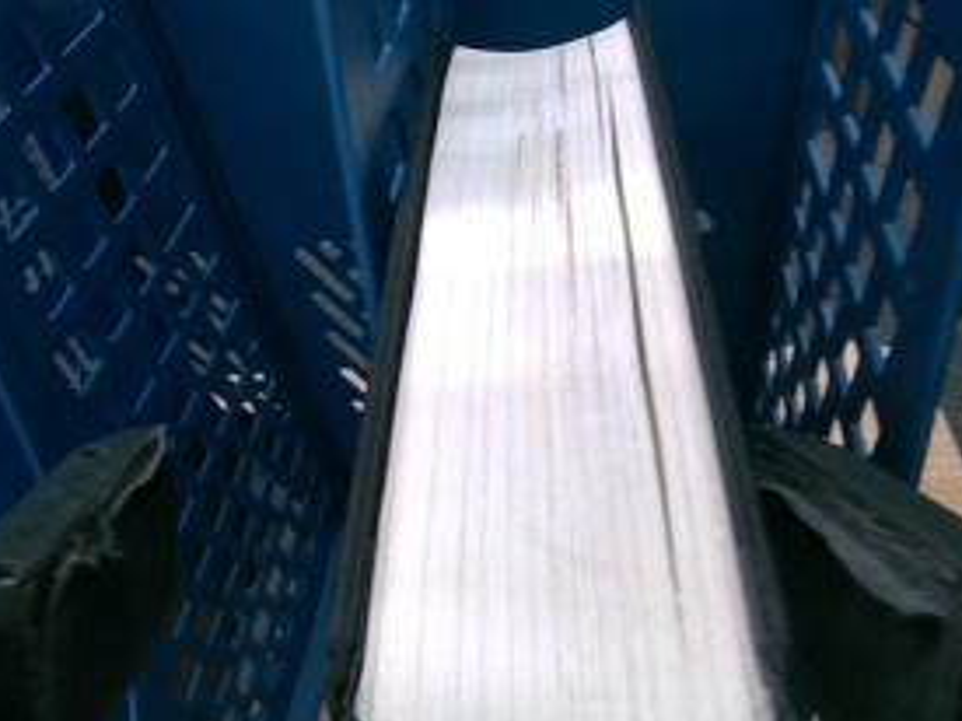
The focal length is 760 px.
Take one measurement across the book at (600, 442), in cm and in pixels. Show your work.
Real size ≈ 4.0 cm
Endpoints: (357, 480), (737, 422)
Size in pixels = sqrt((737 - 357)^2 + (480 - 422)^2) = 384 px
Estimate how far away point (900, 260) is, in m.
0.12
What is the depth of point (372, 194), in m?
0.12
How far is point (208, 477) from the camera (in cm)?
23.4
